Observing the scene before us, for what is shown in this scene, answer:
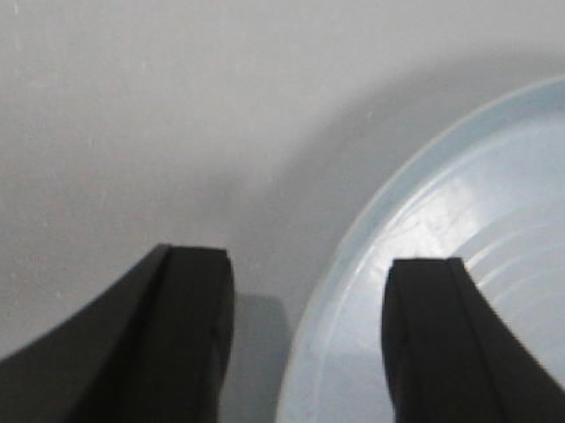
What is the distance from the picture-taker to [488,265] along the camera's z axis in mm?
188

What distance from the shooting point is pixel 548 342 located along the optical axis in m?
0.20

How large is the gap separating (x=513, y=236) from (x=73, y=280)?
12.1cm

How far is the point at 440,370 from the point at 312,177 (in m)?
0.10

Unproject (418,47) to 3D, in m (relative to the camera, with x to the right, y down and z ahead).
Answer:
(0.038, -0.046, 0.176)

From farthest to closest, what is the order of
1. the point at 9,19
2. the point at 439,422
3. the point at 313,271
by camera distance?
the point at 313,271
the point at 9,19
the point at 439,422

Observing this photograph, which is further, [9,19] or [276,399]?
[276,399]

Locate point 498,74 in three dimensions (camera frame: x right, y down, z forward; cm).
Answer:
(6.2, -3.9, 18.2)

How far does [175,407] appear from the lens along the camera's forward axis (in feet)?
0.27

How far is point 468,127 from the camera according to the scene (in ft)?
0.58

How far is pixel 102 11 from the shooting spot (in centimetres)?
15.8

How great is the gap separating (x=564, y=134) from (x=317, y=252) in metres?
0.08

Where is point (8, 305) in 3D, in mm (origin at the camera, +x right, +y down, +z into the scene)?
(-66, 22, 165)

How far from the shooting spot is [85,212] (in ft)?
0.54

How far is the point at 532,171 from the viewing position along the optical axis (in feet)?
0.61

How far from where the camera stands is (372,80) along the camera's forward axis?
0.17 m

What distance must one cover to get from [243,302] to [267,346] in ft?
0.04

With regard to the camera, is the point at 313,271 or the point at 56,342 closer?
the point at 56,342

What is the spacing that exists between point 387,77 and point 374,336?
71 mm

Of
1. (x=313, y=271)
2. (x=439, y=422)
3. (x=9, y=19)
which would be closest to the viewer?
(x=439, y=422)

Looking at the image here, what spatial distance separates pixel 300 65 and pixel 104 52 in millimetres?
49

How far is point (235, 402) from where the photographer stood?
17.9 centimetres

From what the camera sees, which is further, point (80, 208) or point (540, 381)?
point (80, 208)
